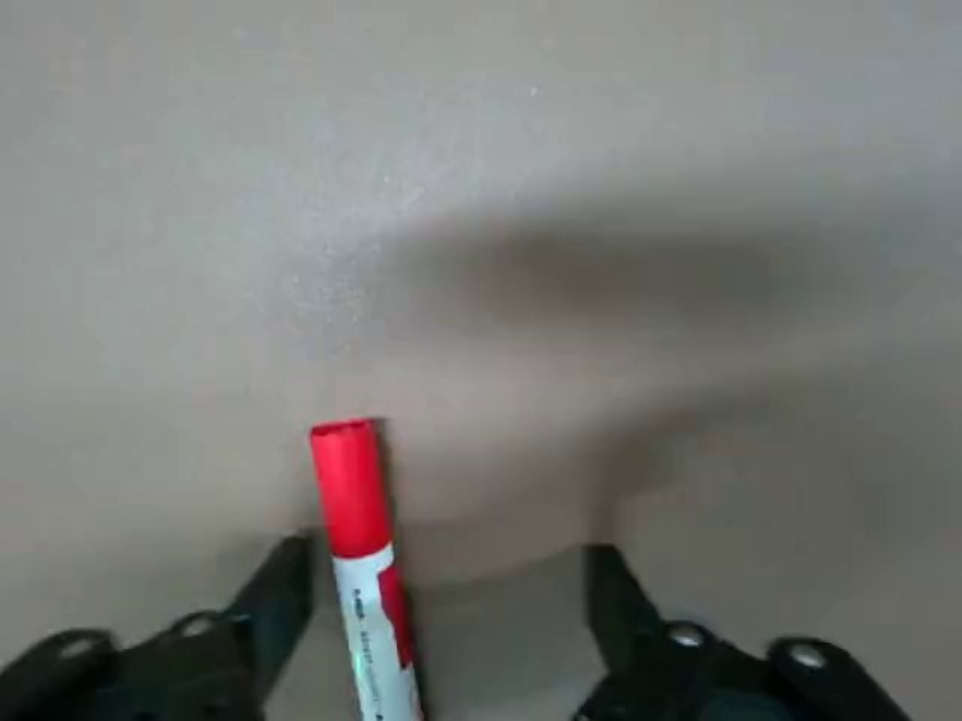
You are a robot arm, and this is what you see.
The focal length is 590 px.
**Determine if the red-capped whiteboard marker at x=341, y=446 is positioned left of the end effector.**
yes

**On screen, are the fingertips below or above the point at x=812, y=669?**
above

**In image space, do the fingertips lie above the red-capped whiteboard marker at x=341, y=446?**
no

